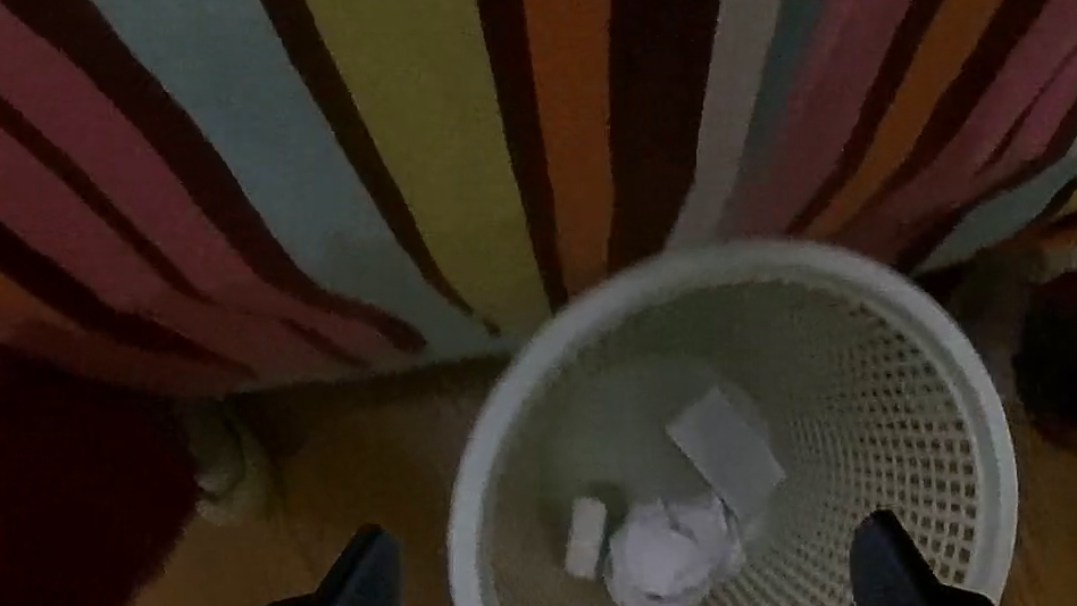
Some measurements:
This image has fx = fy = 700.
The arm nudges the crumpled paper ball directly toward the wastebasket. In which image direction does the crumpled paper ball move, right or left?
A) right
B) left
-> A
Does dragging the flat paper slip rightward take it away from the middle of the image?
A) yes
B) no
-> A
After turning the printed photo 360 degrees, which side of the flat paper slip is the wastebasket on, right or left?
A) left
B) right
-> B
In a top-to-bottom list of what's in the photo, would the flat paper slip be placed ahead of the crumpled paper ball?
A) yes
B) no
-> A
